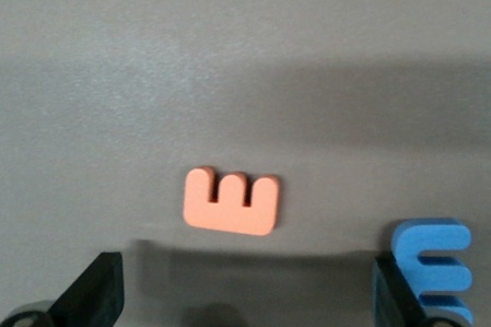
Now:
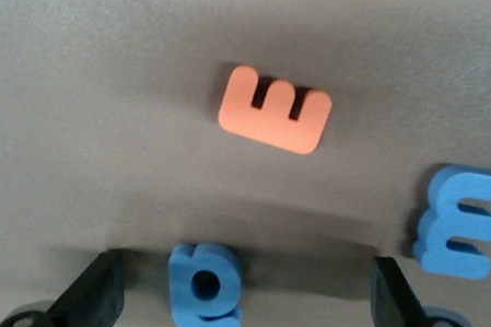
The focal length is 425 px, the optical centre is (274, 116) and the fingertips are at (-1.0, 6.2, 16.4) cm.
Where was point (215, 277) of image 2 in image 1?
out of view
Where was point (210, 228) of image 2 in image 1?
[202, 316]
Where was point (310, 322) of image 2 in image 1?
out of view
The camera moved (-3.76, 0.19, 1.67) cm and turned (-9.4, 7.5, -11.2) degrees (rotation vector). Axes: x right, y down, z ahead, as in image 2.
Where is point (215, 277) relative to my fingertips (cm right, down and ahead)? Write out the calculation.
In image 1: out of view, so can't triangulate
Depth by eye ≈ 14.7 cm
Right of the camera = (x - centre x) · depth / focal length = (215 - 274) · 14.7 / 425 = -2.0 cm
Down from the camera = (y - centre y) · depth / focal length = (277 - 116) · 14.7 / 425 = 5.6 cm
Offset = (right, down, depth) - fingertips = (-2.0, 5.6, 14.7) - (-1.0, 6.2, 16.4) = (-1.0, -0.6, -1.7) cm
Between the fingers? yes
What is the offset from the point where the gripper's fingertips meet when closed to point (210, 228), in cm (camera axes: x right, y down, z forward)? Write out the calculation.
In image 1: (202, 316)
Lens distortion: small
Without the rotation = (202, 316) rotated by (9.4, -7.5, 11.2) degrees = (119, 220)
Shift in x = 119 - 210 = -91 px
Pixels from centre = 119 - 274 = -155 px
Depth = (focal length · move right - pixels from centre · move ahead) / shift = (425 · (-3.76) - (-155) · 1.67) / (-91) = (-1598 - (-258.85)) / (-91) = -1339.15 / (-91) = 14.7 cm
Right of the camera = (x - centre x) · depth / focal length = (210 - 274) · 14.7 / 425 = -2.2 cm
Down from the camera = (y - centre y) · depth / focal length = (228 - 116) · 14.7 / 425 = 3.9 cm
Offset = (right, down, depth) - fingertips = (-2.2, 3.9, 14.7) - (-1.0, 6.2, 16.4) = (-1.2, -2.3, -1.7) cm
Between the fingers? no
